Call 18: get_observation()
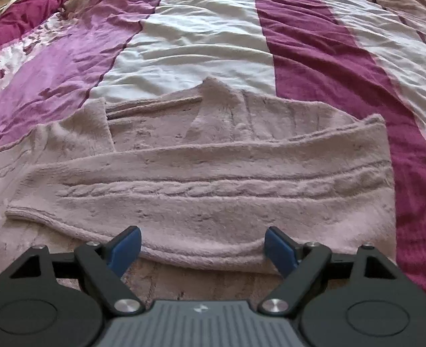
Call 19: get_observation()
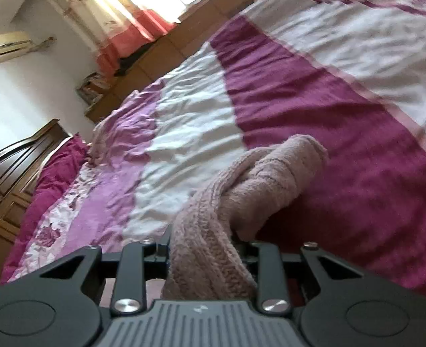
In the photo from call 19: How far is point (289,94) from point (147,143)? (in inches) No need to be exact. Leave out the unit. 20
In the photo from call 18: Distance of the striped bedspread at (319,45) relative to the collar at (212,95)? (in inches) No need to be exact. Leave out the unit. 9
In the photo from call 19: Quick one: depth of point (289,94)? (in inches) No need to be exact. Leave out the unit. 15
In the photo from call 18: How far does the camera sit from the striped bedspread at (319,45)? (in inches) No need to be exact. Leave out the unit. 14
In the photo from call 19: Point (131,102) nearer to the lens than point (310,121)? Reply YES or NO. NO
